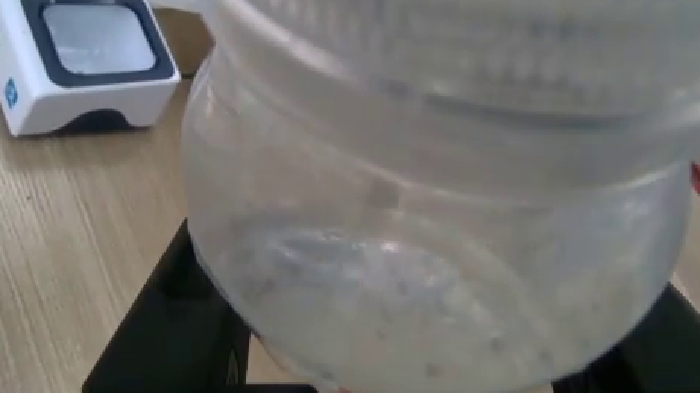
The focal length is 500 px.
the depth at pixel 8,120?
13.8 inches
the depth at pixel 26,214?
13.4 inches
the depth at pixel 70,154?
15.1 inches
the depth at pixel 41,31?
13.6 inches
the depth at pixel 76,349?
12.9 inches
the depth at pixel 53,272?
13.3 inches
